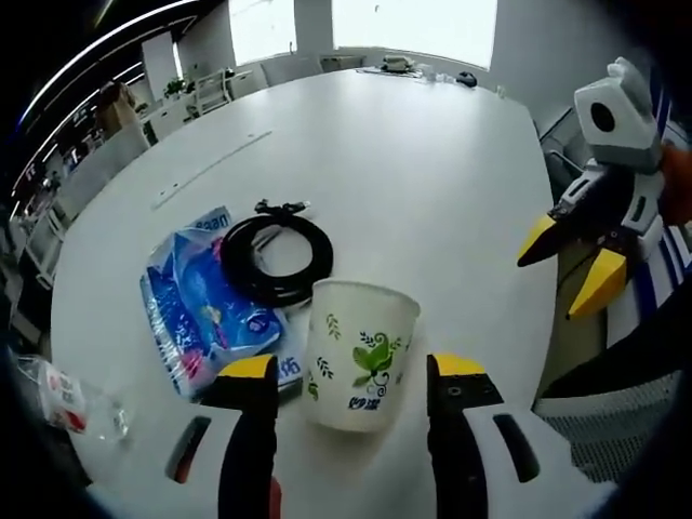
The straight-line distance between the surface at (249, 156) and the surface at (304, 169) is 13.6 cm.
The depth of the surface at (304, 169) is 31.0 cm.
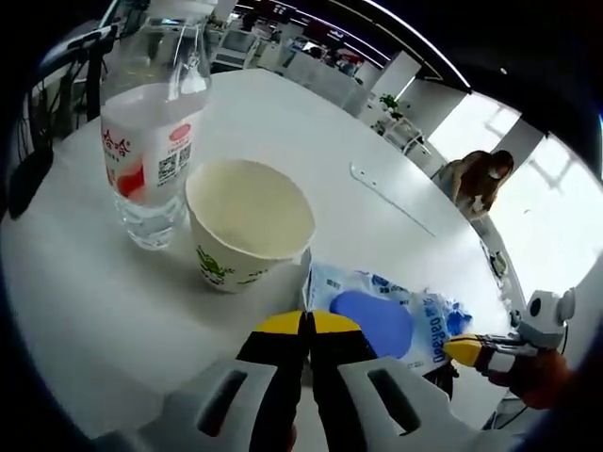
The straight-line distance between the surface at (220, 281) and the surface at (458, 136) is 430.7 cm.
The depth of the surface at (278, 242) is 13.1 cm.
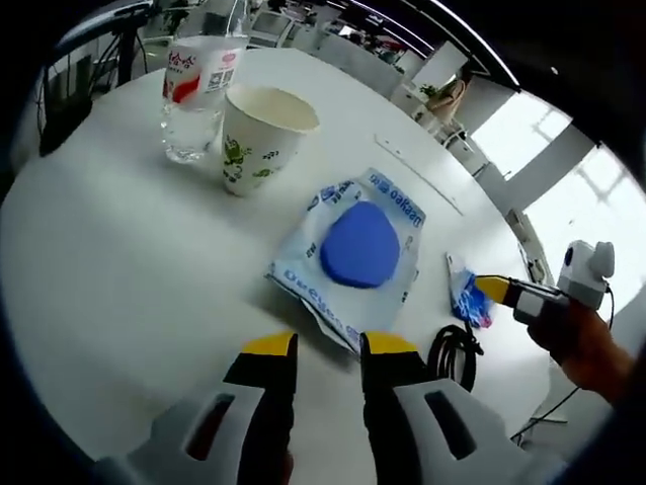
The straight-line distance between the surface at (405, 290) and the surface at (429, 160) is 49.7 cm.
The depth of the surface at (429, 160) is 53.1 cm.
